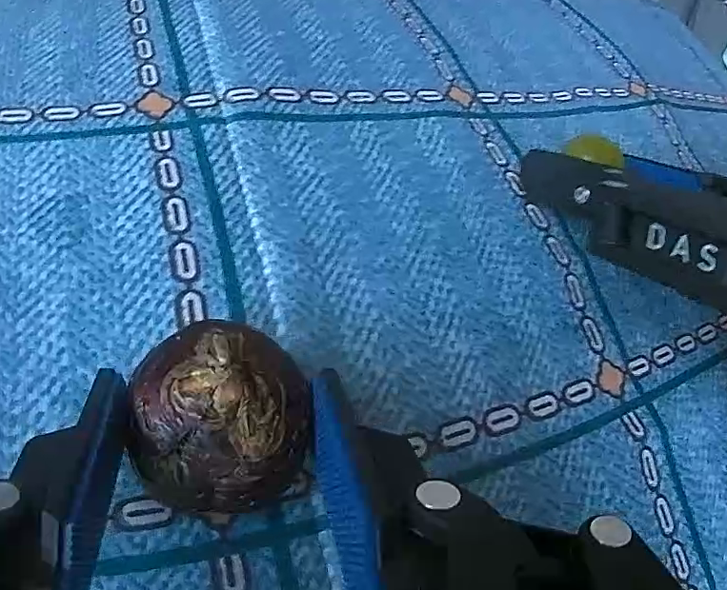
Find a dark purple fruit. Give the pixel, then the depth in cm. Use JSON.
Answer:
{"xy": [219, 416], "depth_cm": 10.5}

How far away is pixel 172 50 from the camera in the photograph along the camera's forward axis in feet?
0.642

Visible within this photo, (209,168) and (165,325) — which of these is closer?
(165,325)

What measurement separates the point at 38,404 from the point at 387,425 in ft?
0.271

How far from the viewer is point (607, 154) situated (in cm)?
20.0

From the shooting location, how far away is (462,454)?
14.6cm

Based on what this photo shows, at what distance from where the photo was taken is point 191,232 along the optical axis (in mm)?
156

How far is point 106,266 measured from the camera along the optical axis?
0.140m

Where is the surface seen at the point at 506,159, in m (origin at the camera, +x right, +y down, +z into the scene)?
(0.057, -0.051, 0.220)

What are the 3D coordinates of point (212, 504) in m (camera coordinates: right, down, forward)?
(-0.028, 0.042, 0.108)

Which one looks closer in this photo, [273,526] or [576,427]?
[273,526]

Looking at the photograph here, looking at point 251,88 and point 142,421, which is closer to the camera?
point 142,421

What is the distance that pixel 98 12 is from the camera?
0.196 metres

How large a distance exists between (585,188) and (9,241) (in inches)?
6.74

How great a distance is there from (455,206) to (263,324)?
0.083 m

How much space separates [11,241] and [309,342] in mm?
83

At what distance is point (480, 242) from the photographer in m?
0.190

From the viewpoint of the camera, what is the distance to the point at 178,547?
111 millimetres
